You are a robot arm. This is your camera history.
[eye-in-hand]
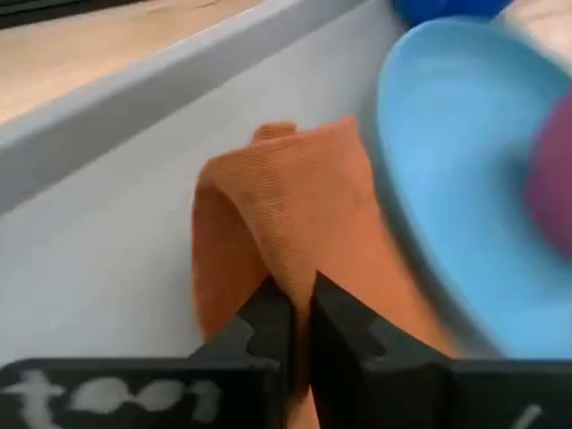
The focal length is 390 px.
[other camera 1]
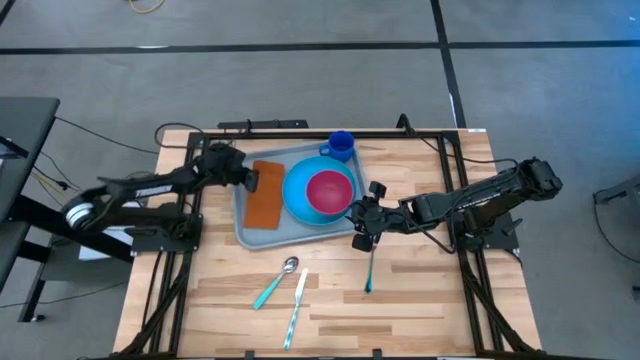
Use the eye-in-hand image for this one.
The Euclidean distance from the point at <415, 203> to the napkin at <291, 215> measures 0.159 meters.
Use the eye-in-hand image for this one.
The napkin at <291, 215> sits 0.093 meters from the camera.
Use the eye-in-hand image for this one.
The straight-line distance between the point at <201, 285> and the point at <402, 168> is 0.165 meters.
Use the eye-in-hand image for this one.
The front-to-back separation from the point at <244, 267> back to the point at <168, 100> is 0.091 meters.
